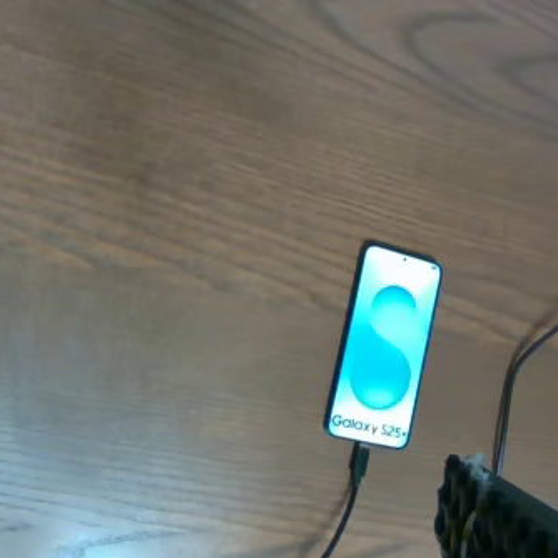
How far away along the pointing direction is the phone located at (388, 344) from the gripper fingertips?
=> 0.311 m
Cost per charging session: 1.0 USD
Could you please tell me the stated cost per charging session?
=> The stated cost per charging session is 1.0 USD.
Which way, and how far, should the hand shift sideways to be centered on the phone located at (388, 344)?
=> right by 0.142 m
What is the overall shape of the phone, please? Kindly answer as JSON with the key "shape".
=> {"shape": "rounded rectangle"}
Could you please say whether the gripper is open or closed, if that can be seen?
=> I can't tell whether the gripper is open or closed, as only a dark, ridged part at the lower right edge is in view.
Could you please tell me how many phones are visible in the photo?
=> There is one phone visible in the photo.
